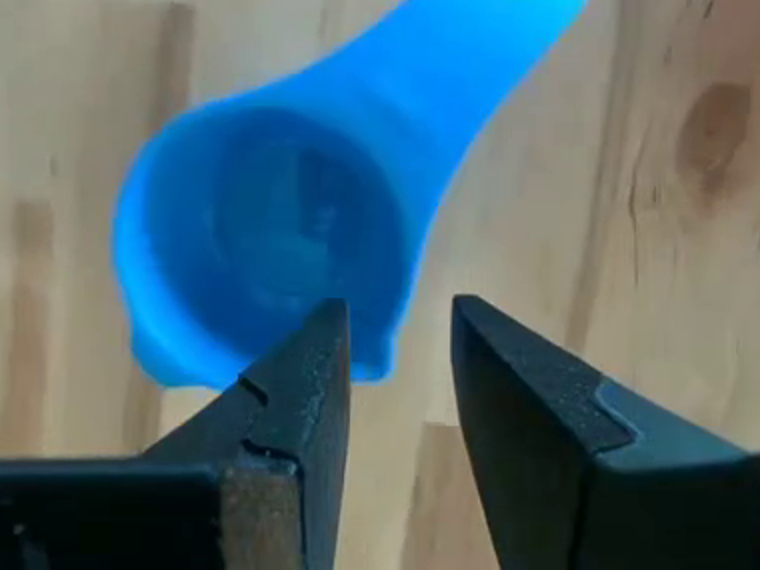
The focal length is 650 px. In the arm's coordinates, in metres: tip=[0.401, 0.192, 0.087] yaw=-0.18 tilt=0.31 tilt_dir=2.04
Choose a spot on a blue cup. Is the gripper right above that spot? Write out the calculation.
Blue cup: at (287, 183)
Going straight down, the gripper lands at: (441, 241)
Error right in the image ≈ -0.040 m
Error up in the image ≈ 0.019 m
Image right, in the arm's axes = (cos(yaw), sin(yaw)) = (cos(-0.18), sin(-0.18)) = (0.984, -0.179)
Image up, in the arm's axes = (-sin(yaw), cos(yaw)) = (0.179, 0.984)
Move = error right × image right + error up × image up = -0.040 × (0.984, -0.179) + 0.019 × (0.179, 0.984) = (-0.036, 0.026) m
Target = tip + move = (0.401, 0.192) + (-0.036, 0.026) = (0.365, 0.218) m
Length of the move = √((-0.036)² + 0.026²) = 0.044 m
Lined up (within 0.02 m)? 0.044 ≥ 0.02, so no
